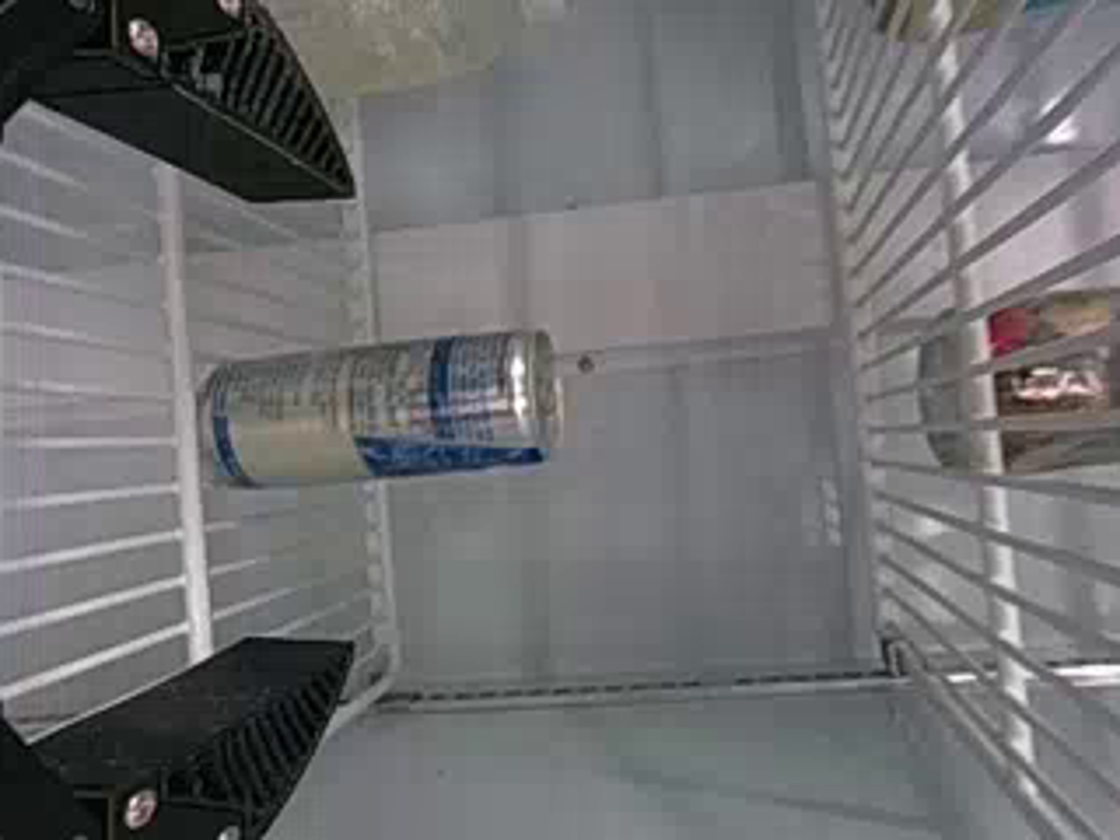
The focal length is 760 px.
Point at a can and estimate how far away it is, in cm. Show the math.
Position in the image: (435, 407)
Opposite edges: (373, 348), (385, 477)
Size in the image = √((385 - 373)² + (477 - 348)²) = 130 px
Real size ≈ 4.8 cm
Depth = focal length × real size / size in the image = 760 × 4.8 / 130 = 28.1 cm
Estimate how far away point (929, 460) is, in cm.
42.3
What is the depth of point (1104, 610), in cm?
41.7
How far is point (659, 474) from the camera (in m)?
0.447
